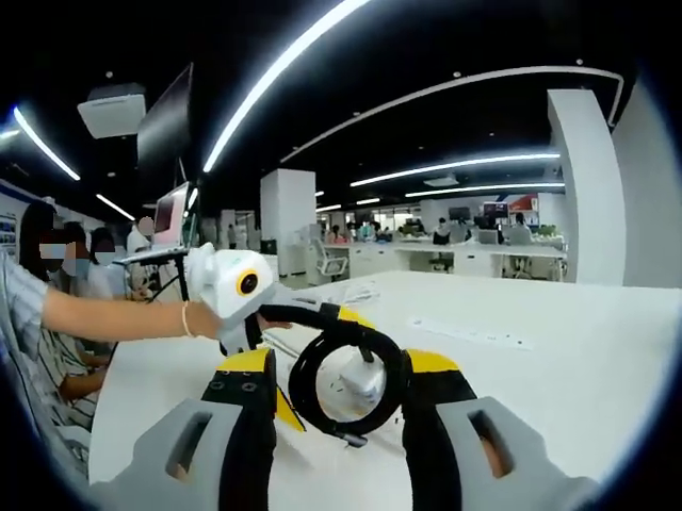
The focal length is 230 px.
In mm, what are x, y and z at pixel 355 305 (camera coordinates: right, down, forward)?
(44, 133, 599)

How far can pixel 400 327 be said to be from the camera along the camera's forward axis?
1.432 ft

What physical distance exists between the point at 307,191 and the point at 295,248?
131.4cm

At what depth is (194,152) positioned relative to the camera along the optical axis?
3299mm

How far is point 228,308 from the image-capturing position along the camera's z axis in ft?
0.651

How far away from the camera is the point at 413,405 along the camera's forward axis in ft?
0.225

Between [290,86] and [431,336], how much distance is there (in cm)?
299.8

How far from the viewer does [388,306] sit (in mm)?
578

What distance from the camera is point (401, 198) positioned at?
509.6cm

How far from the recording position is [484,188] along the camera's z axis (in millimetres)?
4217

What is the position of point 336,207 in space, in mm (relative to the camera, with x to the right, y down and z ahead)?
(-69, -1187, 5417)

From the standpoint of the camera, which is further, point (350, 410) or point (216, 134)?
point (216, 134)

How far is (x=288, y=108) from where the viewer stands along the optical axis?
2.652 meters

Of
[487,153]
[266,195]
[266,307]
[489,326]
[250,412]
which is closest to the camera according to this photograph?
[250,412]

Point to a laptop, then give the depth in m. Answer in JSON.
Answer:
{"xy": [171, 218], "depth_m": 0.722}

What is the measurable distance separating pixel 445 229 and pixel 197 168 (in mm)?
4890

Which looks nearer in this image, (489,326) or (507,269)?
(489,326)

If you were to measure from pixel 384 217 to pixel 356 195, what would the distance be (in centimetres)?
86.8

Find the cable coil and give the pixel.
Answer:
[308, 366]
